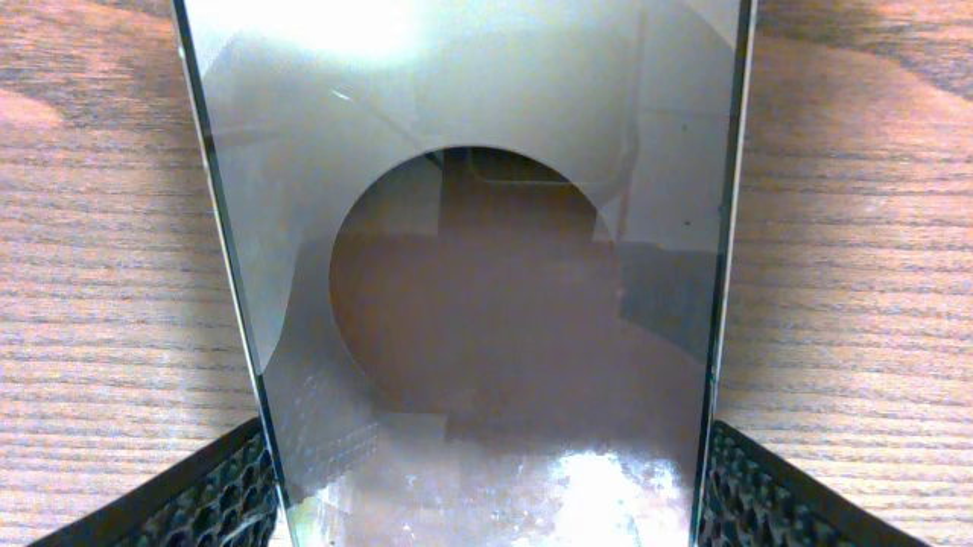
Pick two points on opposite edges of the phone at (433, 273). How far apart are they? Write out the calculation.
Physical size ≈ 8.8 cm
Opposite edges: (230, 273), (727, 273)
Size in the image = 727 - 230 = 497 px
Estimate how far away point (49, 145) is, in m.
0.08
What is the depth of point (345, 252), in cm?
8.5
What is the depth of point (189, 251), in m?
0.09
